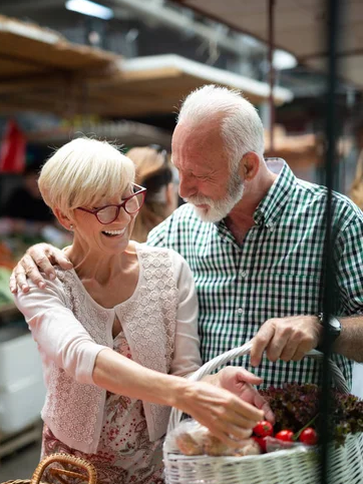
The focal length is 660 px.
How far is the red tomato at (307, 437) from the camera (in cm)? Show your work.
Endpoints: (298, 436), (317, 436)
True span ≈ 3.6 cm
Span in pixels = 317 − 298 = 19 px
Depth = focal length × true span ÷ span in pixels = 660 × 3.6 ÷ 19 = 125.1 cm
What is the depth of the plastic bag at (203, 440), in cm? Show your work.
Endpoints: (165, 441), (255, 442)
True span ≈ 16.2 cm
Span in pixels = √((255 − 165)² + (442 − 441)²) = 90 px
Depth = focal length × true span ÷ span in pixels = 660 × 16.2 ÷ 90 = 118.8 cm
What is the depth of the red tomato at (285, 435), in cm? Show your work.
Endpoints: (275, 435), (293, 436)
True span ≈ 3.5 cm
Span in pixels = √((293 − 275)² + (436 − 435)²) = 18 px
Depth = focal length × true span ÷ span in pixels = 660 × 3.5 ÷ 18 = 128.3 cm
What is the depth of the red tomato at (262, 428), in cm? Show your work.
Endpoints: (253, 429), (273, 429)
True span ≈ 3.8 cm
Span in pixels = 273 − 253 = 20 px
Depth = focal length × true span ÷ span in pixels = 660 × 3.8 ÷ 20 = 125.4 cm
